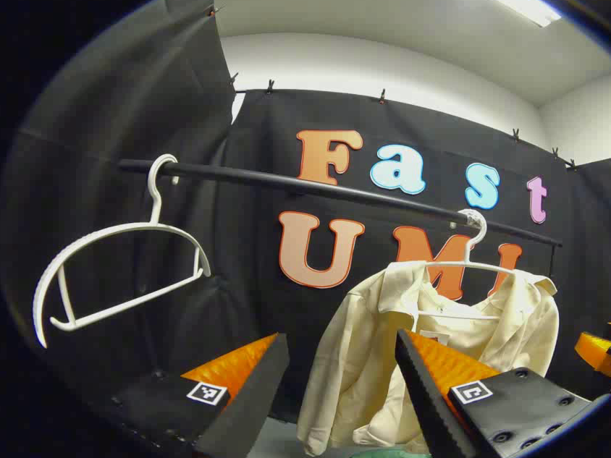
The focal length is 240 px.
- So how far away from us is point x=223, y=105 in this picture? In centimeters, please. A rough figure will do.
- About 90 centimeters.
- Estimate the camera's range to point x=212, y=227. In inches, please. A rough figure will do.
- About 33 inches.
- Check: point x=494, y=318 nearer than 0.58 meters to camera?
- Yes.
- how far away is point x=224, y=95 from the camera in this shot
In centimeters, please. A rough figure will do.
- About 89 centimeters.
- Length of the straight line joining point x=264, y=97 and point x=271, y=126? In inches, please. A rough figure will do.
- About 9 inches.
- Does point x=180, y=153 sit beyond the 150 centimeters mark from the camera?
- No.
